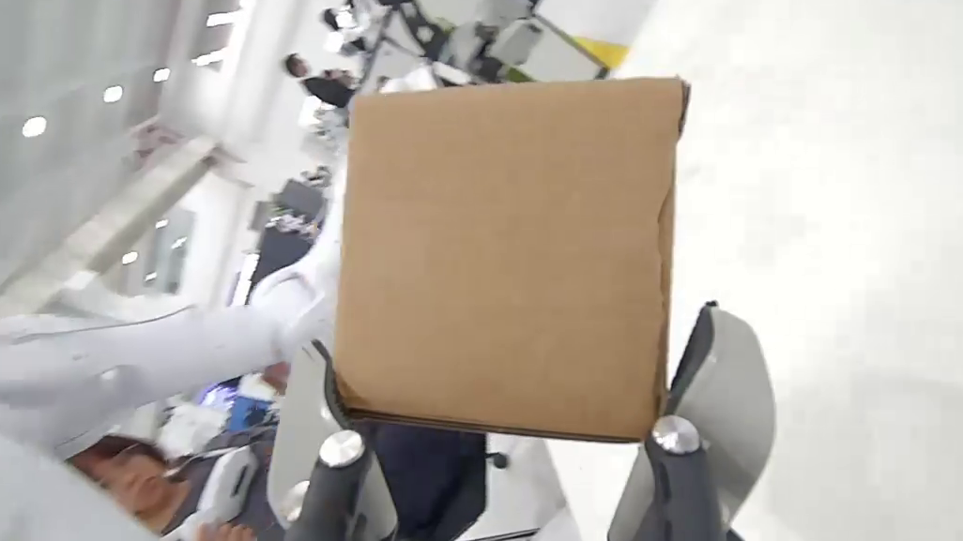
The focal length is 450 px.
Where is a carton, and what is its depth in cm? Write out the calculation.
Location: (505, 247)
Opposite edges: (495, 431), (520, 85)
Apparent size = √((520 - 495)² + (431 - 85)²) = 347 px
Physical size ≈ 7.9 cm
Distance = focal length · physical size / apparent size = 450 · 7.9 / 347 = 10.2 cm
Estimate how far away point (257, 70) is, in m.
5.93
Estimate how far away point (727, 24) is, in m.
0.43
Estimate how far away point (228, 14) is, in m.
5.76
